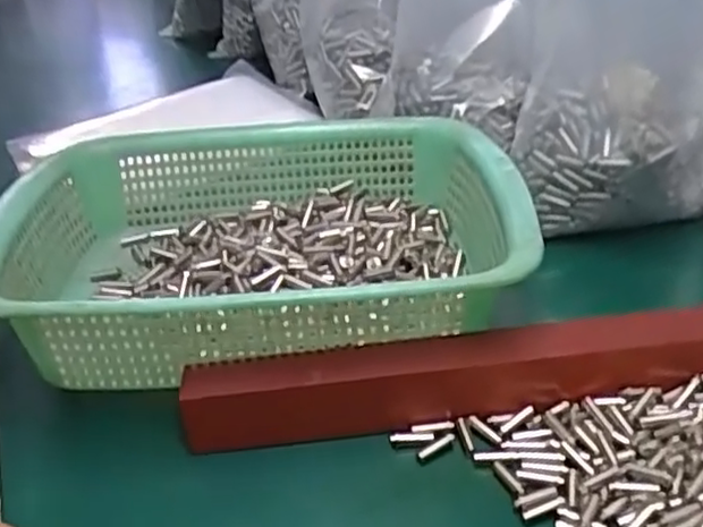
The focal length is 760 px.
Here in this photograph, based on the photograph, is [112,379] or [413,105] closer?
[112,379]

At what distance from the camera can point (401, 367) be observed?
369 mm

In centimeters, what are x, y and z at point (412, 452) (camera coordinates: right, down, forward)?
(3.0, 9.3, 37.3)

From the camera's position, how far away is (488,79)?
572mm

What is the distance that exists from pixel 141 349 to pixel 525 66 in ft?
1.236

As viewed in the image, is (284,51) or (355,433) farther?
(284,51)

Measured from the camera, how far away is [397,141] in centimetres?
53.0

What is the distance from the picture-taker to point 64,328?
14.34 inches

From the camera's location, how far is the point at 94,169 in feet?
1.697

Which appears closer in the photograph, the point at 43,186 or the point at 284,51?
the point at 43,186

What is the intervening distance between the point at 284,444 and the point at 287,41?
1.568ft

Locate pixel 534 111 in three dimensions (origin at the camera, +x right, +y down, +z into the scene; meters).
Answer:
(0.125, -0.103, 0.517)

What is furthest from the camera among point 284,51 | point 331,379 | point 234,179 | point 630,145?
point 284,51

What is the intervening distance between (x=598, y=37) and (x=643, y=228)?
0.146 metres

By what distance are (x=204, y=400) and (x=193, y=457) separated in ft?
0.123

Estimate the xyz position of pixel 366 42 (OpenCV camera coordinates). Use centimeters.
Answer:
(1.3, -19.1, 65.6)

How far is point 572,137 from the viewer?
0.492m

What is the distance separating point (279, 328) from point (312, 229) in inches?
4.52

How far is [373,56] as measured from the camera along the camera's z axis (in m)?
0.649

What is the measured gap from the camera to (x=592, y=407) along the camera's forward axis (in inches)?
14.86

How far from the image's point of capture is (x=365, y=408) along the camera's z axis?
1.233 feet

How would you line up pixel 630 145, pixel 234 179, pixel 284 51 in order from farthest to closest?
pixel 284 51
pixel 234 179
pixel 630 145

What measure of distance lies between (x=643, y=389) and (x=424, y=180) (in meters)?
0.223
